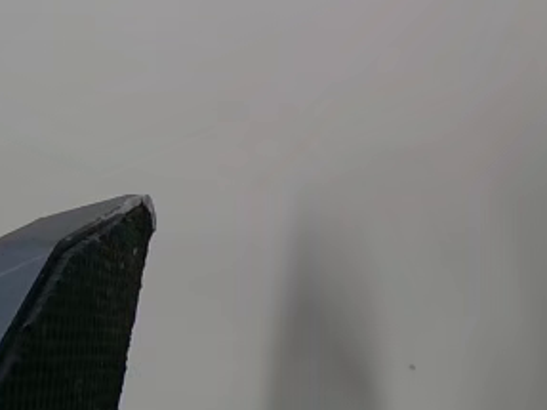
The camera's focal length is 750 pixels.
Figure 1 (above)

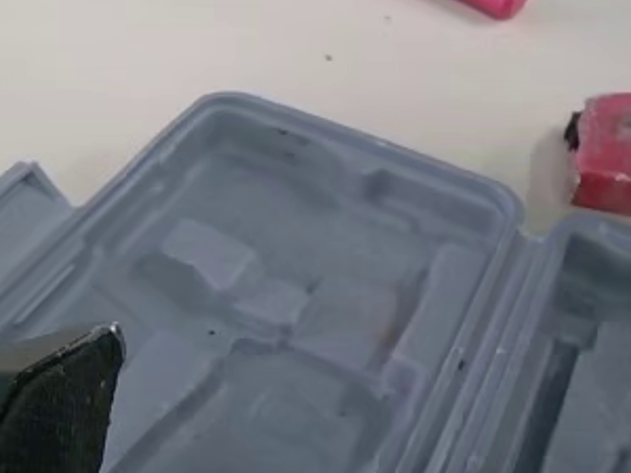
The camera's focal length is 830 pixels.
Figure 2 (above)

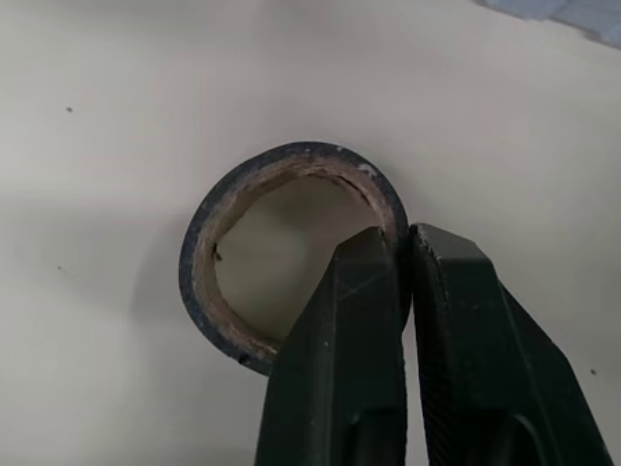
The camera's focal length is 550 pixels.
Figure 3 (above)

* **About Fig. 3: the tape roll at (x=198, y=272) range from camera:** 9.7 centimeters.
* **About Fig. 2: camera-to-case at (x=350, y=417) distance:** 22.1 centimeters.
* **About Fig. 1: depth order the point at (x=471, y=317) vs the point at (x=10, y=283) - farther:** The point at (x=471, y=317).
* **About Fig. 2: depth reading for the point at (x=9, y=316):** 22.4 centimeters.
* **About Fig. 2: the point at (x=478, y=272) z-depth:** 25.4 centimeters.
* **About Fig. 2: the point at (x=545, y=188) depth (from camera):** 31.2 centimeters.
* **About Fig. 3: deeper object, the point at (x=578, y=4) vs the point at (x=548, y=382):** The point at (x=578, y=4).
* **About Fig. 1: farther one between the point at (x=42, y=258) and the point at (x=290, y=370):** The point at (x=290, y=370).
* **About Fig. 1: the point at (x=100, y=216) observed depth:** 8.8 centimeters.
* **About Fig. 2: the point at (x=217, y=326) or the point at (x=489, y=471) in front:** The point at (x=489, y=471).
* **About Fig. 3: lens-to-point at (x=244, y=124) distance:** 10.5 centimeters.
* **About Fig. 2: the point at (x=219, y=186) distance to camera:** 28.4 centimeters.
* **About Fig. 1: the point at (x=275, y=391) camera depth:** 13.1 centimeters.
